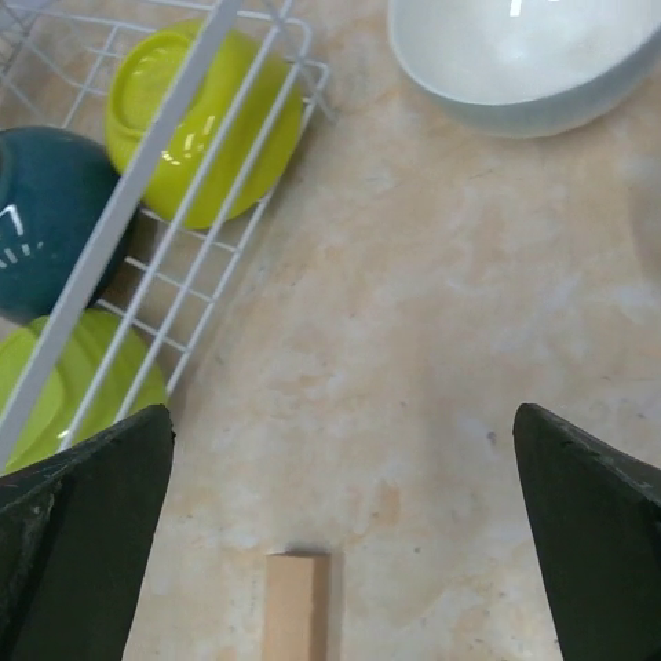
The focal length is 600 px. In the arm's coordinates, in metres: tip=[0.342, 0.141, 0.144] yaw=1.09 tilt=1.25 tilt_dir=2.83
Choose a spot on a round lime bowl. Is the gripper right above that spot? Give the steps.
Round lime bowl: pixel (145, 75)
Spot straight below the gripper: (476, 471)
Gap right in the image ≈ -0.136 m
Gap up in the image ≈ 0.196 m
Image right, in the arm's axes = (cos(yaw), sin(yaw)) = (cos(1.09), sin(1.09)) = (0.462, 0.887)
Image up, in the arm's axes = (-sin(yaw), cos(yaw)) = (-0.887, 0.462)
Move = gap right * image right + gap up * image up = -0.136 * (0.462, 0.887) + 0.196 * (-0.887, 0.462) = (-0.237, -0.030) m
Goal = tip + move = (0.342, 0.141) + (-0.237, -0.030) = (0.105, 0.111) m
Length of the move = sqrt((-0.237)^2 + (-0.030)^2) = 0.239 m
Lined up (within 0.02 m)? 0.239 >= 0.02, so no
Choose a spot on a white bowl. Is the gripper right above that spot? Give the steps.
White bowl: pixel (526, 65)
Spot straight below the gripper: (476, 471)
Gap right in the image ≈ 0.042 m
Gap up in the image ≈ 0.194 m
Image right, in the arm's axes = (cos(yaw), sin(yaw)) = (cos(1.09), sin(1.09)) = (0.462, 0.887)
Image up, in the arm's axes = (-sin(yaw), cos(yaw)) = (-0.887, 0.462)
Move = gap right * image right + gap up * image up = 0.042 * (0.462, 0.887) + 0.194 * (-0.887, 0.462) = (-0.153, 0.127) m
Goal = tip + move = (0.342, 0.141) + (-0.153, 0.127) = (0.189, 0.268) m
Length of the move = sqrt((-0.153)^2 + 0.127^2) = 0.199 m
Lined up (within 0.02 m)? 0.199 >= 0.02, so no
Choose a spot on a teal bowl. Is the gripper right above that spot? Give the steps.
Teal bowl: pixel (24, 182)
Spot straight below the gripper: (476, 471)
Gap right in the image ≈ -0.203 m
Gap up in the image ≈ 0.145 m
Image right, in the arm's axes = (cos(yaw), sin(yaw)) = (cos(1.09), sin(1.09)) = (0.462, 0.887)
Image up, in the arm's axes = (-sin(yaw), cos(yaw)) = (-0.887, 0.462)
Move = gap right * image right + gap up * image up = -0.203 * (0.462, 0.887) + 0.145 * (-0.887, 0.462) = (-0.222, -0.113) m
Goal = tip + move = (0.342, 0.141) + (-0.222, -0.113) = (0.120, 0.028) m
Length of the move = sqrt((-0.222)^2 + (-0.113)^2) = 0.249 m
Lined up (within 0.02 m)? 0.249 >= 0.02, so no
